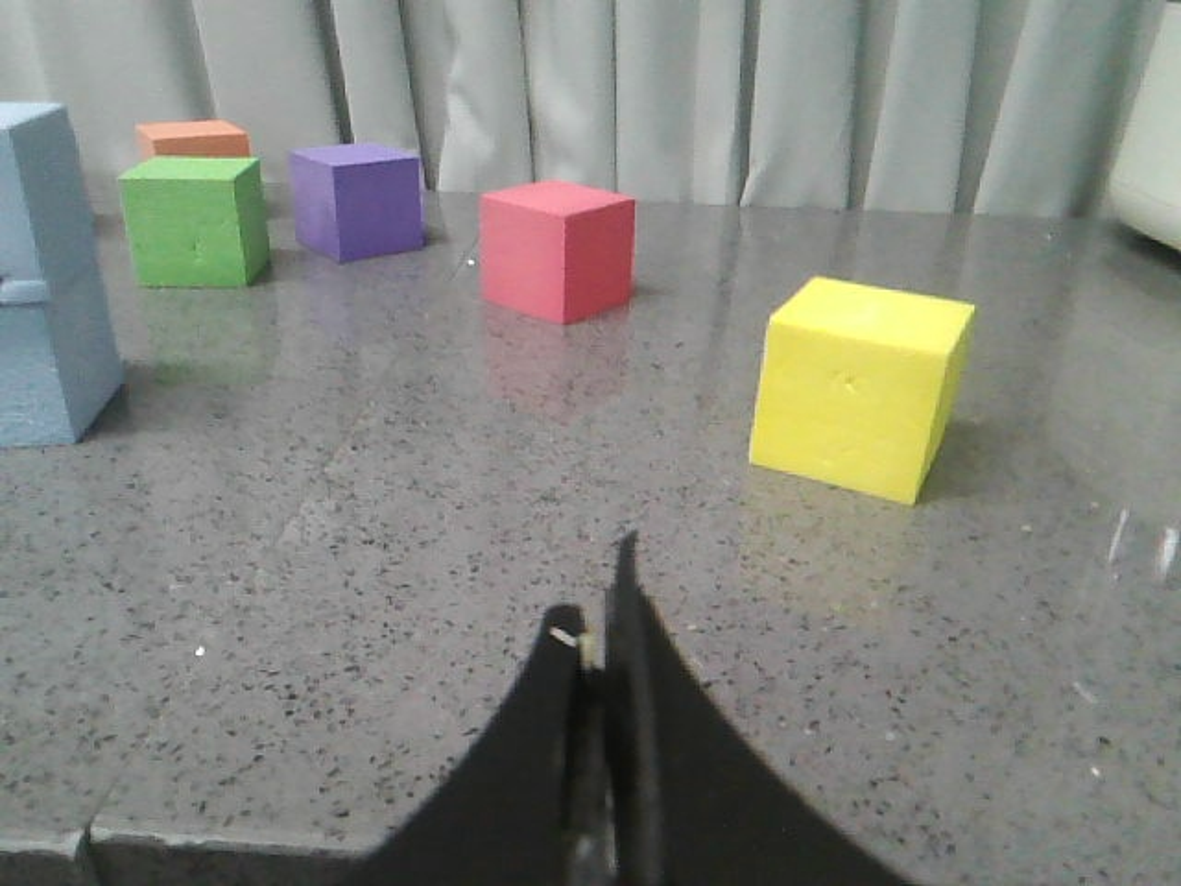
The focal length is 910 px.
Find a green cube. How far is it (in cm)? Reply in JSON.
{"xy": [194, 211], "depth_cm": 49.5}
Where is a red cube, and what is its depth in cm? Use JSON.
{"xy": [556, 239], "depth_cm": 46.4}
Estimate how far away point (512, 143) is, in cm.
74.3
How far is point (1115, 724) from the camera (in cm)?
23.1
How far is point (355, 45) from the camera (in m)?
0.710
